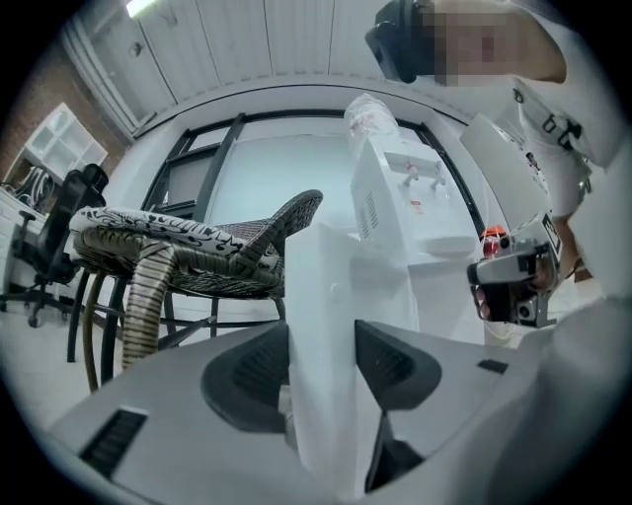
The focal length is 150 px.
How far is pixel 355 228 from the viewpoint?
3.522ft

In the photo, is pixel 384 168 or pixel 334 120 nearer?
pixel 384 168

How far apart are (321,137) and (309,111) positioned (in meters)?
0.607

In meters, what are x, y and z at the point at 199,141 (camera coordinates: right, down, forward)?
(-1.680, -1.524, 1.484)

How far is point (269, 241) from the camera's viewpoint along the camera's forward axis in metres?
0.161

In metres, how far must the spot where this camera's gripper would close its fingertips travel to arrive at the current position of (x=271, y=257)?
0.115

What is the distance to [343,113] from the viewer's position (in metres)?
1.564

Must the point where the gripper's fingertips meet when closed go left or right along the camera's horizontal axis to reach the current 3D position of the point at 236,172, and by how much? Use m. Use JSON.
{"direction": "left", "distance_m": 0.788}

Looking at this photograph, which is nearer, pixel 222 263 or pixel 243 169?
pixel 222 263

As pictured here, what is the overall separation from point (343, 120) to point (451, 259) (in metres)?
2.167

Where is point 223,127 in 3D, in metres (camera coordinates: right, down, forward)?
(-1.352, -1.731, 1.542)

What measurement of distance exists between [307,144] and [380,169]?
134.9cm

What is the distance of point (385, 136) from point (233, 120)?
2245 millimetres

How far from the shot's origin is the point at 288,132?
145.4 centimetres

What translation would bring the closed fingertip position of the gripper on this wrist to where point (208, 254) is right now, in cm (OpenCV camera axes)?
(-10.6, -4.8, 0.5)

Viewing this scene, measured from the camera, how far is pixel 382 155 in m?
0.373

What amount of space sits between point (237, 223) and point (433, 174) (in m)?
0.774

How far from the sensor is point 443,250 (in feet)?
0.891

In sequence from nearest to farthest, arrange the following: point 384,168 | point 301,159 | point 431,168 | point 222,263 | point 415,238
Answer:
point 222,263 < point 415,238 < point 384,168 < point 431,168 < point 301,159

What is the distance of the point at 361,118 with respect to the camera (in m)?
0.546

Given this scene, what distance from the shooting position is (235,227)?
558 millimetres

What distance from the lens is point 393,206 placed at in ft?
1.064

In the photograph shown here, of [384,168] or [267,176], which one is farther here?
[267,176]

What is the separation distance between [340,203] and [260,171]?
2.605ft

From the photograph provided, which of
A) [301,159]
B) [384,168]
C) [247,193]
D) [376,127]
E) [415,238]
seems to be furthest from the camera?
[301,159]

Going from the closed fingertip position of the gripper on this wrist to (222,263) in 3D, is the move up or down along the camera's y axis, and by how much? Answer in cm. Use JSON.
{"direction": "up", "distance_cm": 3.9}

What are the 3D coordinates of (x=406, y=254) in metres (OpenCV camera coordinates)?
(0.183, 0.013, 0.283)
